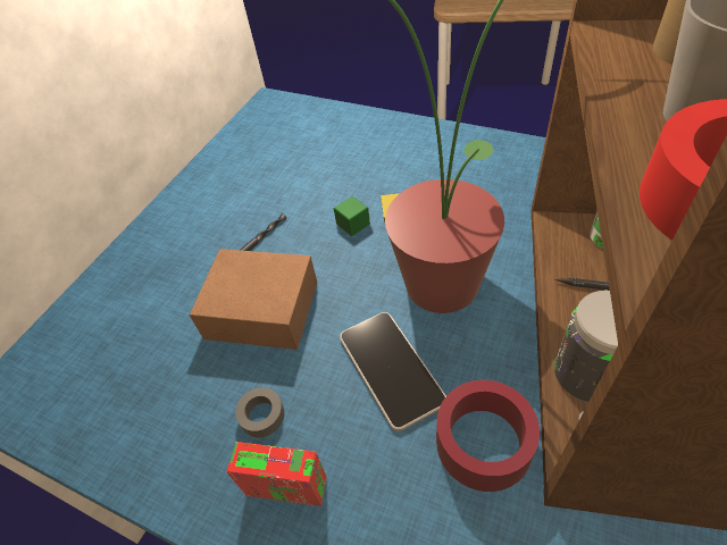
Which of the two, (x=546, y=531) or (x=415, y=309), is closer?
(x=546, y=531)

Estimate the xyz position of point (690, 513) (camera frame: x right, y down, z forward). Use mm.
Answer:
(301, 222, 491)

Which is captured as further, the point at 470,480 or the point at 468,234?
the point at 468,234

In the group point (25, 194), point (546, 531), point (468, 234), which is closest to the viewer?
point (546, 531)

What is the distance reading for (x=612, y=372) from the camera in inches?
13.42

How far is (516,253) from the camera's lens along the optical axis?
0.75 meters

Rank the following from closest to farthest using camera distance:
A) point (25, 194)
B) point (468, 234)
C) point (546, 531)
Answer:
point (546, 531)
point (468, 234)
point (25, 194)

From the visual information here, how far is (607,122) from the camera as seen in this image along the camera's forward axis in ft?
1.48

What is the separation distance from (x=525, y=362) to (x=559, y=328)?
0.196 feet

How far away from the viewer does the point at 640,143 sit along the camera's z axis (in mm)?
430

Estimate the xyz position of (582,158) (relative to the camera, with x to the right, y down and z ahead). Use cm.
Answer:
(28.5, -14.9, 69.5)

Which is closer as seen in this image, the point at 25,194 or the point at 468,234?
the point at 468,234

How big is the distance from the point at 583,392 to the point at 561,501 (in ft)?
0.38

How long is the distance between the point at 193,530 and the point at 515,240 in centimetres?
54.9

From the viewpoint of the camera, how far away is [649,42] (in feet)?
1.72

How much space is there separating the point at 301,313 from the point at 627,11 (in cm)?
49.7

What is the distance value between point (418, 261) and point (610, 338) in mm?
211

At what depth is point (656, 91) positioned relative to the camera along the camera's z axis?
1.551 feet

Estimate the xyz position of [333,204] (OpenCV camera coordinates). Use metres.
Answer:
(-0.048, -0.108, 0.851)

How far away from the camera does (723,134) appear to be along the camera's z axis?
0.38 m

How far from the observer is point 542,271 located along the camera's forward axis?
0.71 metres

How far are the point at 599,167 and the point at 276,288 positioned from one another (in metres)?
0.41

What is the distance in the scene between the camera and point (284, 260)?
27.79 inches
